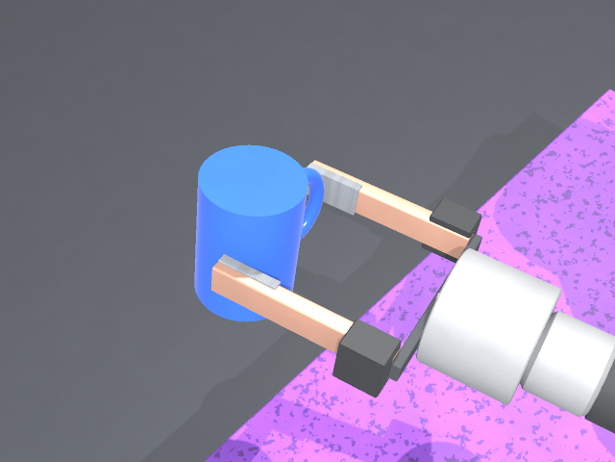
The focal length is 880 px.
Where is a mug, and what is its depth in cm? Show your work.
Position in the image: (252, 218)
Edge pixels: (196, 231), (304, 235)
Apparent size = √((304 - 196)² + (235 - 231)²) = 108 px
Physical size ≈ 6.6 cm
Depth = focal length · physical size / apparent size = 880 · 6.6 / 108 = 53.8 cm
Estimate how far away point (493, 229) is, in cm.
74.5
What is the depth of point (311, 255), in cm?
158.1
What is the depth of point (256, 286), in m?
0.506
